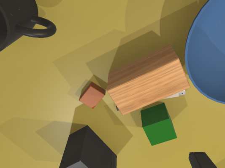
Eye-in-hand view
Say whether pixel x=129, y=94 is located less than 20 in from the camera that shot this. Yes.
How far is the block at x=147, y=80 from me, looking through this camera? Approx. 11.0 in.
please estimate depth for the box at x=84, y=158 Approx. 13.2 in.
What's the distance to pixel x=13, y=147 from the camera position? Approx. 17.0 in.
